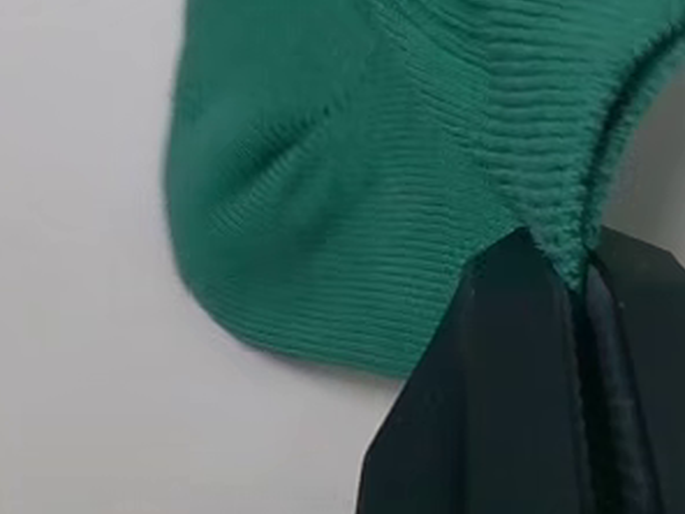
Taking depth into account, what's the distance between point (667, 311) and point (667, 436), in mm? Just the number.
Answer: 12
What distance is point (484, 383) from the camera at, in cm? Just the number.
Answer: 7
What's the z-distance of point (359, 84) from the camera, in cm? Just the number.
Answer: 12
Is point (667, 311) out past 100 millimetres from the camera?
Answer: no
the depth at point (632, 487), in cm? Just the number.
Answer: 6
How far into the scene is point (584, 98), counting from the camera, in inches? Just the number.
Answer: 3
